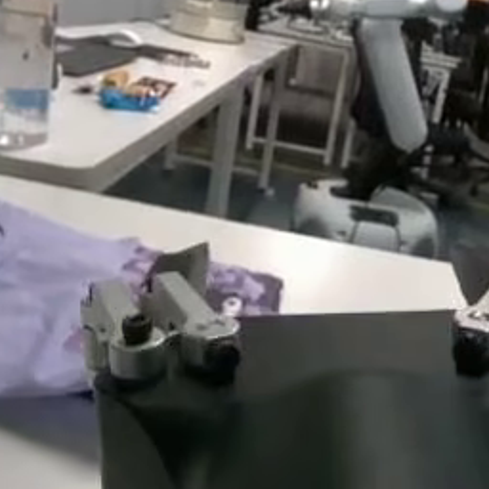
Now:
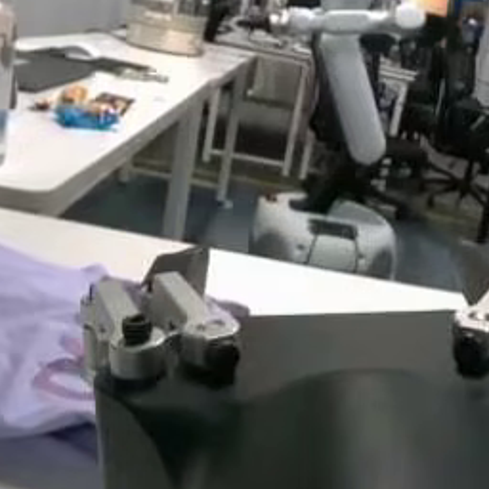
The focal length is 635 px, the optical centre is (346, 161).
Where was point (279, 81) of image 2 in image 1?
[321, 70]
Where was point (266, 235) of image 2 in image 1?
[307, 221]
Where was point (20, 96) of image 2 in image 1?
[63, 79]
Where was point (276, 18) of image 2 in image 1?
[316, 3]
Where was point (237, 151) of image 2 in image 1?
[279, 140]
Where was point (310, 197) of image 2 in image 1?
[351, 184]
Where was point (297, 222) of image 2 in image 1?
[337, 209]
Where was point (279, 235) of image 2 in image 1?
[321, 221]
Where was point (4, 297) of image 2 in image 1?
[41, 264]
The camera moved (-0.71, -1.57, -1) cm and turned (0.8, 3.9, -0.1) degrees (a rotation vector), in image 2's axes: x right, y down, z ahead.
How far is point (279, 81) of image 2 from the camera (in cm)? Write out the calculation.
In image 1: (321, 70)
Lens distortion: small
With the camera's turn undone = (321, 70) rotated by (-0.8, -3.9, 0.1) degrees = (278, 79)
Parallax in y = 79 - 81 = -2 px, too small to triangulate
Estimated depth ≈ 539.0 cm
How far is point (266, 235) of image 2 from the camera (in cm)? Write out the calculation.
In image 1: (307, 221)
Lens distortion: small
With the camera's turn undone = (307, 221) rotated by (-0.8, -3.9, 0.1) degrees = (263, 230)
Parallax in y = 230 - 235 = -5 px, too small to triangulate
Estimated depth ≈ 232.3 cm
